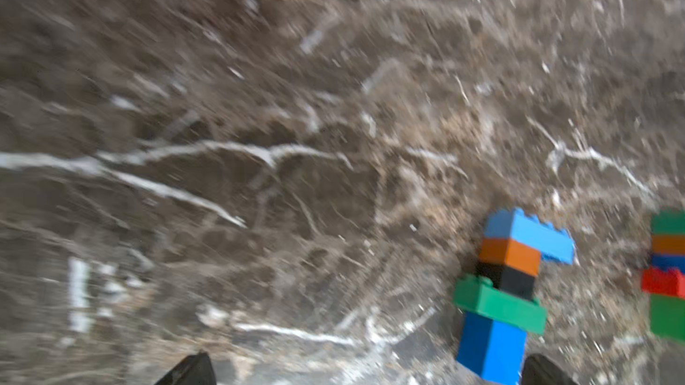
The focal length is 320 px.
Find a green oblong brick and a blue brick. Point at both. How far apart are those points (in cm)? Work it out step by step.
Green oblong brick: pixel (478, 297), depth ≈ 23.0 cm
Blue brick: pixel (491, 349), depth ≈ 22.7 cm
Offset in the image plane ≈ 3.5 cm
Depth offset = 23.0 - 22.7 = 0.3 cm
Total distance = √(offset in the image plane² + depth offset²) = √(3.5² + 0.3²) = 3.5 cm
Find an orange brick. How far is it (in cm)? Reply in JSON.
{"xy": [500, 250], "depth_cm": 24.5}
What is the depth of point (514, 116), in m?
0.295
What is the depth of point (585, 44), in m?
0.338
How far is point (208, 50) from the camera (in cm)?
21.5
